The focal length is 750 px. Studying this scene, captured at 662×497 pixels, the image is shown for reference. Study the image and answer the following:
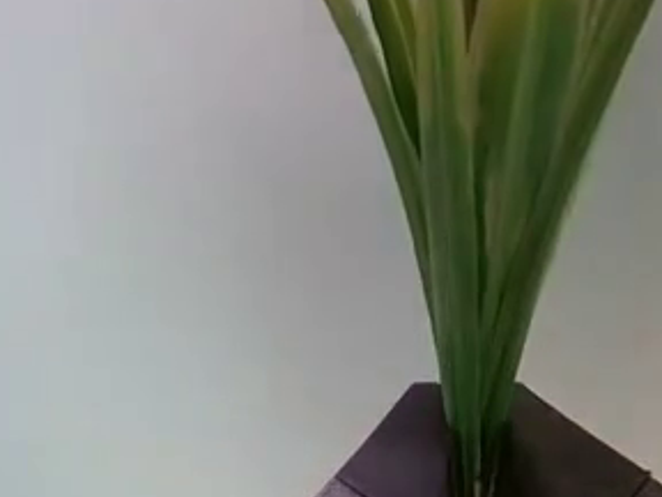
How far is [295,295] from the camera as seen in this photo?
0.512ft

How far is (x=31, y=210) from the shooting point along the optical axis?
174 mm

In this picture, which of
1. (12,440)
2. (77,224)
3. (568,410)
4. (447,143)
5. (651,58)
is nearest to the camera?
(447,143)

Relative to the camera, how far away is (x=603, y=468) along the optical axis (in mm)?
73

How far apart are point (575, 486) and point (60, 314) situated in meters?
0.139

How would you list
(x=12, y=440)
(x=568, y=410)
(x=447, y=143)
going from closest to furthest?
(x=447, y=143), (x=568, y=410), (x=12, y=440)

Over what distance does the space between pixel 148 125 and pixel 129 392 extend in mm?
62

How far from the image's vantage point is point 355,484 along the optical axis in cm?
7.2

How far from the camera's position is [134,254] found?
167 millimetres

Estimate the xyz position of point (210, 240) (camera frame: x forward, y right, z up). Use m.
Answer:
(0.160, -0.025, 0.001)

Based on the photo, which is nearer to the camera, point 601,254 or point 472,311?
point 472,311

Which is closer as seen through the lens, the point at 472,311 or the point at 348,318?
the point at 472,311

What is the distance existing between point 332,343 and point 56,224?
0.221ft

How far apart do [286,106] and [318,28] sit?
0.016 meters

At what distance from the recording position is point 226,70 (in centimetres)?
14.9

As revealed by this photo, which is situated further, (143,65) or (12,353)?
(12,353)

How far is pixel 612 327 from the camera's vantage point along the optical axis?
134 millimetres

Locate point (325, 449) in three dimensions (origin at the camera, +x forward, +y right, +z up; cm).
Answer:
(16.3, -0.1, -4.4)

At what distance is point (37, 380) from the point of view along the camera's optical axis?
0.612 feet

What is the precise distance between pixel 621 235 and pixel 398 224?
0.041 metres

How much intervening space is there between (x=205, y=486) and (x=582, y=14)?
5.41 inches

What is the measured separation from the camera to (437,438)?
0.273 feet

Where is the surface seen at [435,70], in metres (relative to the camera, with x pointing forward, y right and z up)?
(0.087, 0.012, 0.020)
